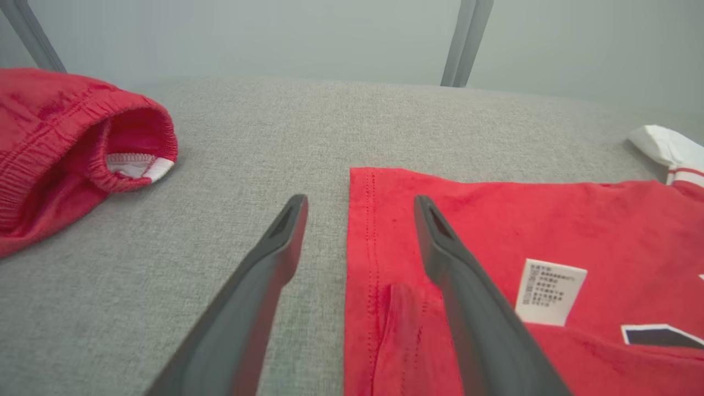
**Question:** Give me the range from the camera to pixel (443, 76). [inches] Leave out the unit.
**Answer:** 25.4

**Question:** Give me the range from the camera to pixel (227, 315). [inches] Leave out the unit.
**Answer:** 2.4

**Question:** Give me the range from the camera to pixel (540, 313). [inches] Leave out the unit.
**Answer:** 4.9

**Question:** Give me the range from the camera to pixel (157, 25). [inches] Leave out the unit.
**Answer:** 22.8

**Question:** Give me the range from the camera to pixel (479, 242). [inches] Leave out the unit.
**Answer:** 6.5

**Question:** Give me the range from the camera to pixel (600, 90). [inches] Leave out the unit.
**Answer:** 25.8

